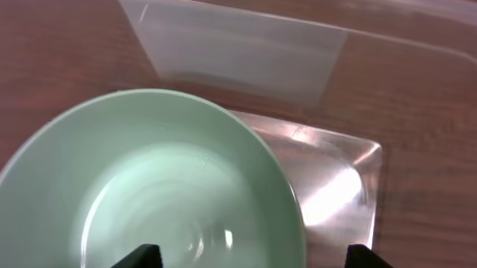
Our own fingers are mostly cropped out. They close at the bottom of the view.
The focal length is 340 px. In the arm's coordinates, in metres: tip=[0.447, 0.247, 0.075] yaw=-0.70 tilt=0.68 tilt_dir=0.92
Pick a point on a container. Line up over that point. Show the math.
Container: at (415, 70)
Where the gripper would land: (254, 248)
Error right in the image: about 0.091 m
Error up in the image: about 0.098 m
Image right, in the arm's axes = (cos(yaw), sin(yaw)) = (cos(-0.70), sin(-0.70)) = (0.765, -0.644)
Image up, in the arm's axes = (-sin(yaw), cos(yaw)) = (0.644, 0.765)
Move = error right * image right + error up * image up = 0.091 * (0.765, -0.644) + 0.098 * (0.644, 0.765) = (0.133, 0.016) m
Goal = tip + move = (0.447, 0.247) + (0.133, 0.016) = (0.580, 0.263) m
Length of the move = sqrt(0.133^2 + 0.016^2) = 0.134 m
Already lined up (within 0.02 m)? 0.134 >= 0.02, so no
